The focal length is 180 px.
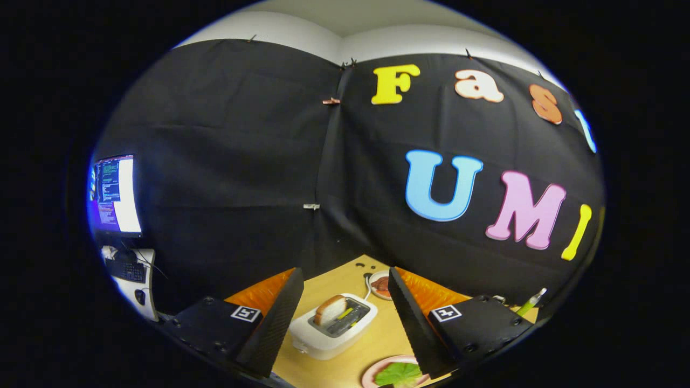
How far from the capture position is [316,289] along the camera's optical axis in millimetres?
589

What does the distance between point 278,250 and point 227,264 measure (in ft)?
1.023

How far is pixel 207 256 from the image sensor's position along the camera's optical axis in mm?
580

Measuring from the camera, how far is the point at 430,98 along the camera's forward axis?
0.623 metres

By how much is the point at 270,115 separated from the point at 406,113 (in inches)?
26.03

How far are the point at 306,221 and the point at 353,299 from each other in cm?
69.4

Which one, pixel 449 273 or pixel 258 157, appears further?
pixel 258 157

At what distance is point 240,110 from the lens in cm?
58.8

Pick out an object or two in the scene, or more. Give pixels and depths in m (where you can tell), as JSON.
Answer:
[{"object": "wooden bench", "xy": [377, 339]}, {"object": "pink plate", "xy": [372, 373]}, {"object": "white toaster", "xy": [332, 328], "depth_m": 0.280}]

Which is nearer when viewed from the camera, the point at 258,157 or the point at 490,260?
the point at 490,260

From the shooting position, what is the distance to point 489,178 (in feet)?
1.692

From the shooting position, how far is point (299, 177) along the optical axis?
922mm

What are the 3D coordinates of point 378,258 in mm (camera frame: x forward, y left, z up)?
(902, -152, -358)

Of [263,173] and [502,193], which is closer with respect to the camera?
[502,193]

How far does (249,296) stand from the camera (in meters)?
0.088

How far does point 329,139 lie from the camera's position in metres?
1.000

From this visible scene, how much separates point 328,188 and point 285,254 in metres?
0.506

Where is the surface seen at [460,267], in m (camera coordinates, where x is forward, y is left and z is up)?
(0.609, -0.478, -0.331)
